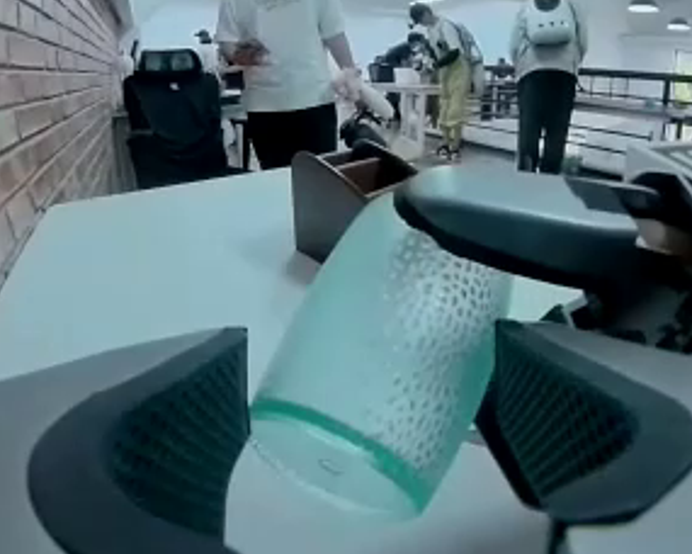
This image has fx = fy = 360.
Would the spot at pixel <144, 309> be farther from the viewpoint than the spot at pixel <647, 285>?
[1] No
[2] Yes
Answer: 2
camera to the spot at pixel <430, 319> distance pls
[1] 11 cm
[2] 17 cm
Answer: 1
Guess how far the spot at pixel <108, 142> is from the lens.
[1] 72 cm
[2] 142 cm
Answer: 2
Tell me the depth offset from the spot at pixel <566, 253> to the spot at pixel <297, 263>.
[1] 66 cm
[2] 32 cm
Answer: 2
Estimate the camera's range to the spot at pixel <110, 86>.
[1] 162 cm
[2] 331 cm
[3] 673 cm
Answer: 1
